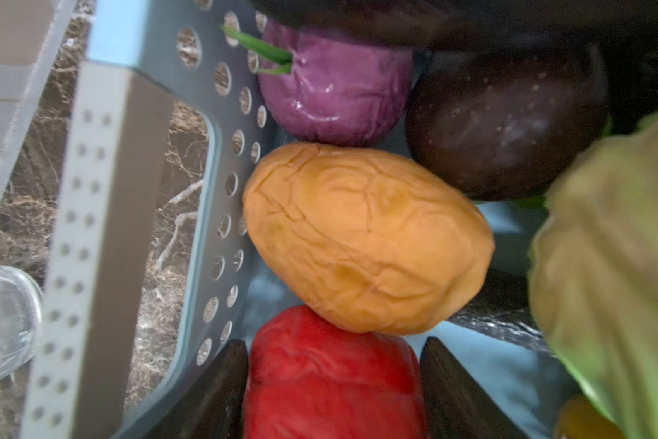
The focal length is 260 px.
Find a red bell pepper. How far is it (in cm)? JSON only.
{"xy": [333, 383], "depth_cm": 7.8}
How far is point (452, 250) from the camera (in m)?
0.072
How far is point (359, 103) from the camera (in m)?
0.082
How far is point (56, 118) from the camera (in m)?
0.143
